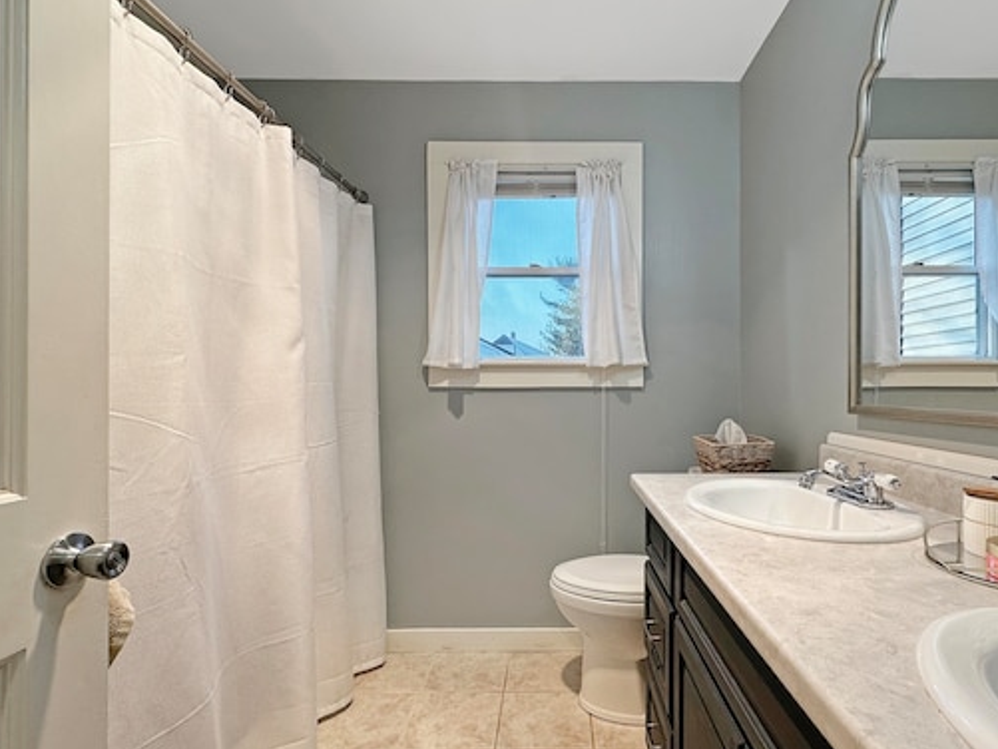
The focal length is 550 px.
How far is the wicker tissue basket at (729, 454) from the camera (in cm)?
187.5
